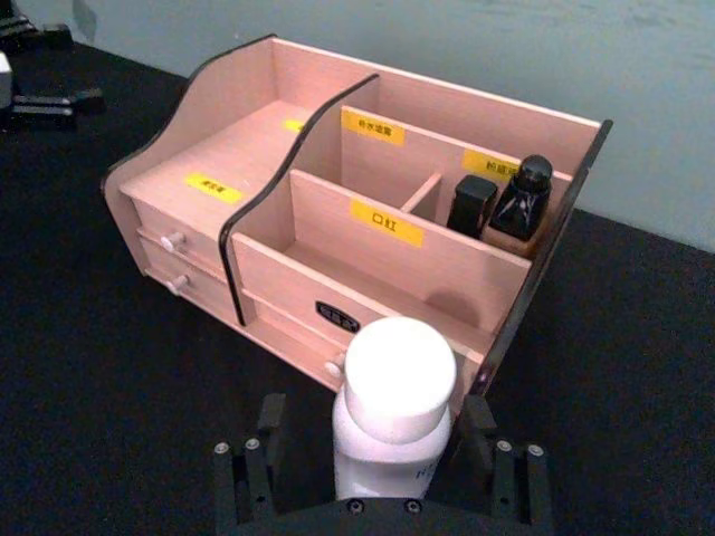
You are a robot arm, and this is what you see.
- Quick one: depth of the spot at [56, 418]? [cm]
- Roughly 27.4 centimeters.
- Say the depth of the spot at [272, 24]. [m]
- Approximately 0.511 meters.
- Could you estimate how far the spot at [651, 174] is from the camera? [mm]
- 386 millimeters from the camera.
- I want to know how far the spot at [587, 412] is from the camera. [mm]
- Approximately 281 millimeters.
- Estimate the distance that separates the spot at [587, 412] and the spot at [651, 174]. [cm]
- Close to 23.4 centimeters.
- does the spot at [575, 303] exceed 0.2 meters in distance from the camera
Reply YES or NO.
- YES.
